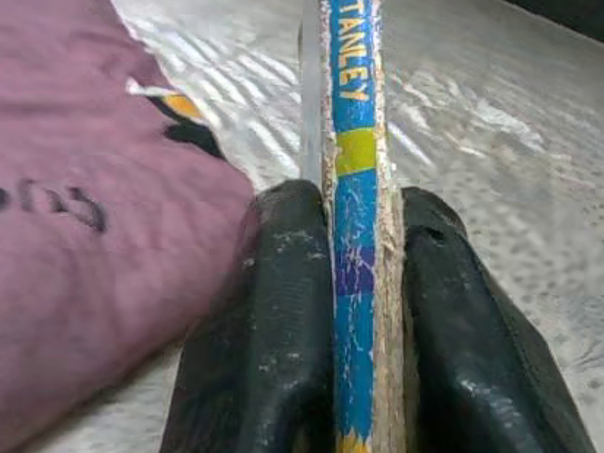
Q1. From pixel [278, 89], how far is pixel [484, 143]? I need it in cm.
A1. 22.3 cm

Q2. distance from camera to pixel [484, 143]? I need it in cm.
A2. 61.7 cm

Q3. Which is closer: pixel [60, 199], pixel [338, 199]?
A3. pixel [338, 199]

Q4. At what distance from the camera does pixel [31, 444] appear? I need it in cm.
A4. 21.9 cm

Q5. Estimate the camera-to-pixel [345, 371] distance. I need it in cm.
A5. 6.5 cm

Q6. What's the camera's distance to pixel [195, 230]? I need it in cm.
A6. 29.9 cm

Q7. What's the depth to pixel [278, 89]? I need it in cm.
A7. 60.2 cm

